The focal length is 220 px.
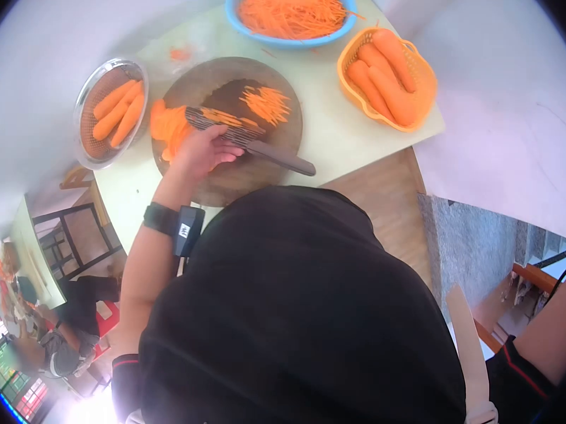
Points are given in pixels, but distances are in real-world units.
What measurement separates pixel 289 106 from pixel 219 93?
977 mm

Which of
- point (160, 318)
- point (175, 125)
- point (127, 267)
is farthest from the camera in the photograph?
point (175, 125)

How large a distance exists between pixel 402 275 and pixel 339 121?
36.0cm

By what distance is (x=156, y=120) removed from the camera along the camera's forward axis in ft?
1.272

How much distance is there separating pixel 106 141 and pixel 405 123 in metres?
0.764

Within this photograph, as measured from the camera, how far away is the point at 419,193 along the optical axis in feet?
4.014

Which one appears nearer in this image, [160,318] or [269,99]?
[160,318]

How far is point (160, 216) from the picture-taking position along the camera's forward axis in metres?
0.267

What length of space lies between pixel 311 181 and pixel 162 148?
34.4 cm

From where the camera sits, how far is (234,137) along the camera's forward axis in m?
0.349

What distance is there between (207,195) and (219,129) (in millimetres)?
164

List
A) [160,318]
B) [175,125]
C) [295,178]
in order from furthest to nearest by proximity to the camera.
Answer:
1. [295,178]
2. [175,125]
3. [160,318]

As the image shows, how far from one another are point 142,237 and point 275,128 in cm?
32.6

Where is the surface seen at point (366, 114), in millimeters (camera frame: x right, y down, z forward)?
(165, -190, 372)

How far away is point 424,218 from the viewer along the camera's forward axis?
1.244 meters

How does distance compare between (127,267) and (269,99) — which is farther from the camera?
(269,99)

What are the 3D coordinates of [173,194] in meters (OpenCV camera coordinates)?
(-0.154, -0.024, 0.280)

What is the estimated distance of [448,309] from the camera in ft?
4.205

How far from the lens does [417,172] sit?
1.198 meters

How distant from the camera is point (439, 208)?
112.9cm

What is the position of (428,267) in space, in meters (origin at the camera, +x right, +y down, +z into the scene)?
(1.093, 0.418, 1.330)

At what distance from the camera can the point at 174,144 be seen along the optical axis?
37.4 cm

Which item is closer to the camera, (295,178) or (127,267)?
(127,267)
